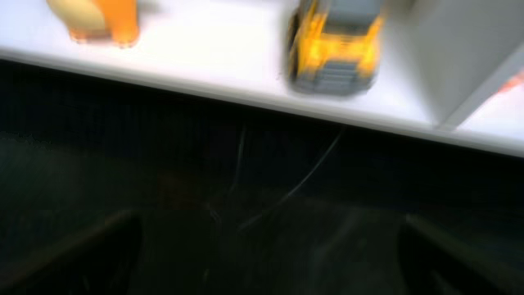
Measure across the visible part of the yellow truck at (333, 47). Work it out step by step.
Actual size ≈ 6.9 cm
Edges: (288, 47), (378, 47)
Size in the image = 378 - 288 = 90 px
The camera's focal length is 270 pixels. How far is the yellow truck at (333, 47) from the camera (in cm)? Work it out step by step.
Depth = focal length × actual size / size in the image = 270 × 6.9 / 90 = 20.7 cm
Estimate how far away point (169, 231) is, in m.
0.24
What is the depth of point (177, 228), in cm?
24.2
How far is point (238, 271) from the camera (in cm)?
22.3
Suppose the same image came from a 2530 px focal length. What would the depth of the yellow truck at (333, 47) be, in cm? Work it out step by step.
Depth = focal length × actual size / size in the image = 2530 × 6.9 / 90 = 194.0 cm
